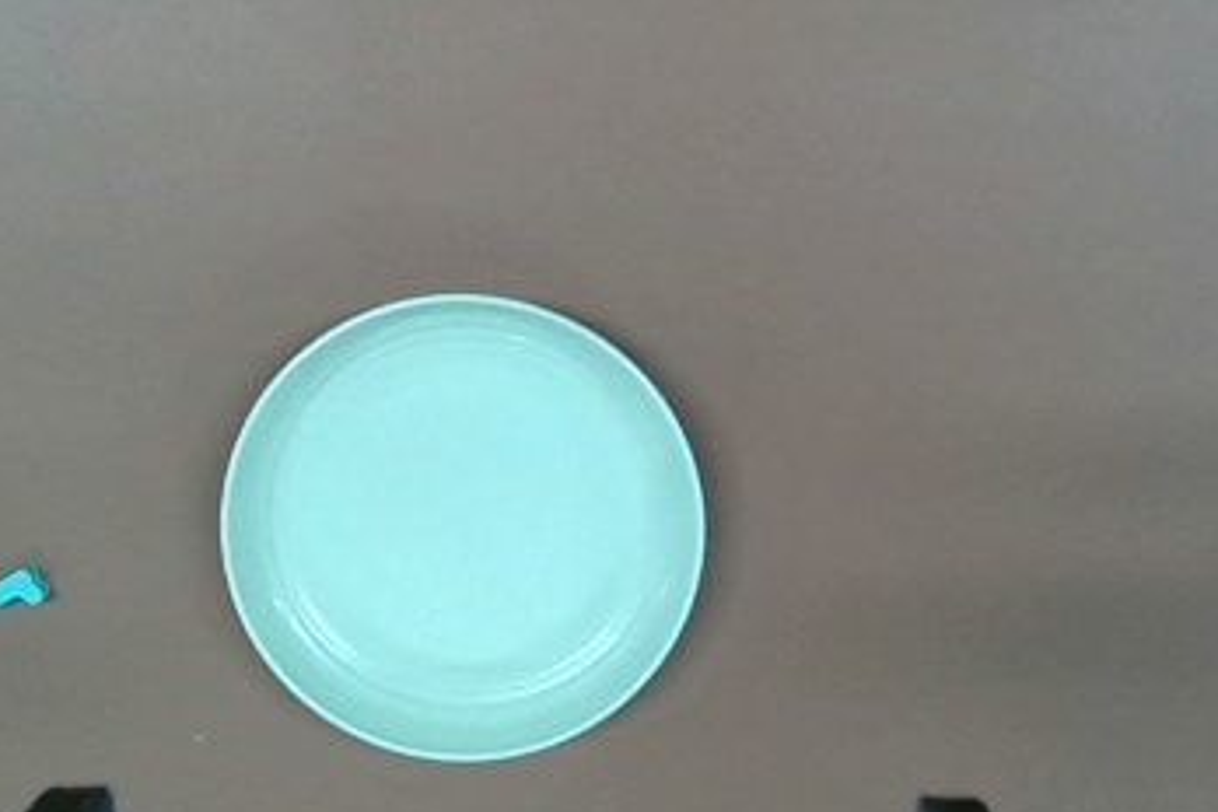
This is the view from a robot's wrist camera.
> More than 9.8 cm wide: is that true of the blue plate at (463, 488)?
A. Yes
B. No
A
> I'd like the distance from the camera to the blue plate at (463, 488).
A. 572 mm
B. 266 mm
A
